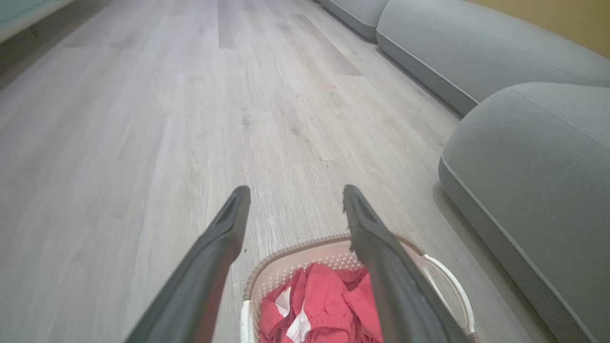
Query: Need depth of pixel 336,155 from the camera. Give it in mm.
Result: 780 millimeters.
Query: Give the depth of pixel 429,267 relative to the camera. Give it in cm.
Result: 37.0 centimeters.
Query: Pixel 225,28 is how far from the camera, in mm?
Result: 1572 millimeters.
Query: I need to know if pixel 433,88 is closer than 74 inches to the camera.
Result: Yes.
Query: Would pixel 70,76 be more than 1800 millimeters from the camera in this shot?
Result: No.
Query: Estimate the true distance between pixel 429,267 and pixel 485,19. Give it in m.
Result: 1.215 meters.
